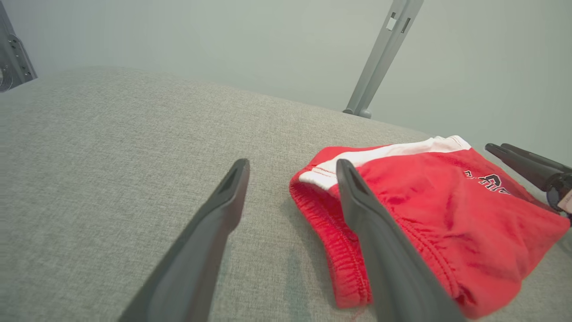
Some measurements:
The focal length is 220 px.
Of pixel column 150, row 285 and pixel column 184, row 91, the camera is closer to pixel column 150, row 285.
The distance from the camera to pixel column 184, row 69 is 560 mm.
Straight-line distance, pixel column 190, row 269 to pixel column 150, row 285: 10 mm.
